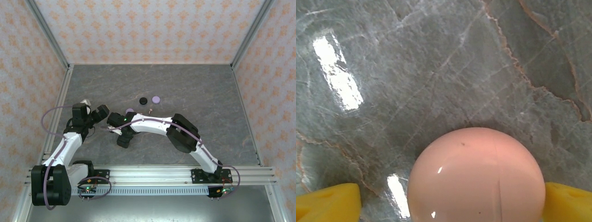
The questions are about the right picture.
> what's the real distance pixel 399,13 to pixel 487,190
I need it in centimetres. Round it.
7
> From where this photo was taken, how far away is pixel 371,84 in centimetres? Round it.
8
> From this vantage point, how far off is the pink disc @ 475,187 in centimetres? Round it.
7
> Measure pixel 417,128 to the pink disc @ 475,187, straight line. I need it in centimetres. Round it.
3
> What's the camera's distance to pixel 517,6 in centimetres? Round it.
8
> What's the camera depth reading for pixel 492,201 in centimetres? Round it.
7
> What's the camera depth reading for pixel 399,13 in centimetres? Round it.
8
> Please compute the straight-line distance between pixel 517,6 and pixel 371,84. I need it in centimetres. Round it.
6
